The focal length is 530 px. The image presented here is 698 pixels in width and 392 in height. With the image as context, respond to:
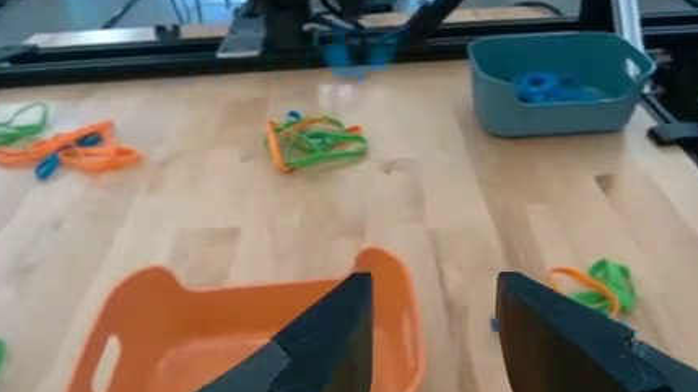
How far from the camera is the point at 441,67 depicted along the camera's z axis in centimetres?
60.6

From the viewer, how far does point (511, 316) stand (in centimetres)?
9.3

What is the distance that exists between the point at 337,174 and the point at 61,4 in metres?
4.180

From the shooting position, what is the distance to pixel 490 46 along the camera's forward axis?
1.672 feet

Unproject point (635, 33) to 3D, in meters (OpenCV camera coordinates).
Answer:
(0.299, -0.170, 0.532)

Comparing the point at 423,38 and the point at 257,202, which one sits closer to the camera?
the point at 257,202

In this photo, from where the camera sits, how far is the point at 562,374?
0.073 m

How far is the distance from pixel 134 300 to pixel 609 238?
306 mm

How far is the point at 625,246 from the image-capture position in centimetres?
35.0

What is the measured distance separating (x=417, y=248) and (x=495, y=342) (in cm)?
9.3

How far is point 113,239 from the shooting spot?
403 millimetres

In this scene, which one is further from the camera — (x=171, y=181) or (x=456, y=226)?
(x=171, y=181)

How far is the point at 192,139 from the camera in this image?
516 mm

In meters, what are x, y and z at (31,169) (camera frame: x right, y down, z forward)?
(-0.284, -0.023, 0.494)

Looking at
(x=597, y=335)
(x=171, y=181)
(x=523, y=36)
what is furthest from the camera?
(x=523, y=36)

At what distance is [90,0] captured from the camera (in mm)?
3903

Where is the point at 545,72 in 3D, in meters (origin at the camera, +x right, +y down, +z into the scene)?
(0.199, -0.125, 0.522)

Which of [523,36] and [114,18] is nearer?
[523,36]

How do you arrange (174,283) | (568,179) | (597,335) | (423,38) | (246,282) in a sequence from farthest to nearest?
1. (423,38)
2. (568,179)
3. (246,282)
4. (174,283)
5. (597,335)

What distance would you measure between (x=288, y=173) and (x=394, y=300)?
0.674 ft

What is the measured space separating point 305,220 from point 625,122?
0.980 feet

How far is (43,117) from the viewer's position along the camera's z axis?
0.565 metres

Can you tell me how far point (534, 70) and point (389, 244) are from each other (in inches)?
10.66
